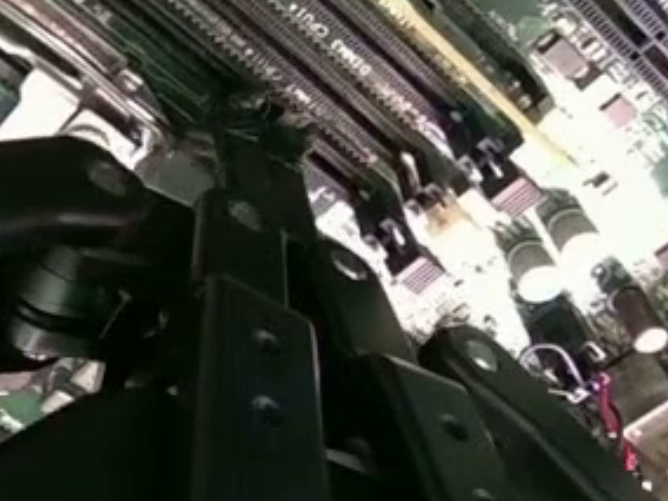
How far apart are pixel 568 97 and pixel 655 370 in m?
0.059

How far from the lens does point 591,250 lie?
0.172m

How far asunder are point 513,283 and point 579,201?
0.021 metres

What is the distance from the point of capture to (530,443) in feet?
0.373

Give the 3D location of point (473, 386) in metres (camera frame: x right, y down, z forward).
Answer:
(0.016, 0.016, 0.118)

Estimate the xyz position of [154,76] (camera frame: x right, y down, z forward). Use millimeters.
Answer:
(-29, -28, 148)

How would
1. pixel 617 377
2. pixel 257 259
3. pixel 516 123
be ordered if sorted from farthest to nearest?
pixel 617 377
pixel 516 123
pixel 257 259

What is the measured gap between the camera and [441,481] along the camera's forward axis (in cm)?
8.8

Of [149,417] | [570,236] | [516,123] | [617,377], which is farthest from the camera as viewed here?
[617,377]

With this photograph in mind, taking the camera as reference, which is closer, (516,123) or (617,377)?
(516,123)

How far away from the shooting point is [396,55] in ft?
0.489

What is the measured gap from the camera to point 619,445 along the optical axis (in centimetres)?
18.8

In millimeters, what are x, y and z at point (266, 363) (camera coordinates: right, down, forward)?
(-7, 11, 92)

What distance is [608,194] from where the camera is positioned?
0.174 meters

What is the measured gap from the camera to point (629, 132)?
0.169 m

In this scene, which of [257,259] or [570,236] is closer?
[257,259]

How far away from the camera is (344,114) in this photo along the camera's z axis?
0.152 metres

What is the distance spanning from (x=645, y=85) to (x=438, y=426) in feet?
0.294

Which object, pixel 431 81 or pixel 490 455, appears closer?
pixel 490 455

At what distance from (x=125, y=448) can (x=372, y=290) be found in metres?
0.052

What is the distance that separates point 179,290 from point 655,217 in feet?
0.345

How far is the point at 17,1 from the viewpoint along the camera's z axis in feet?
0.445
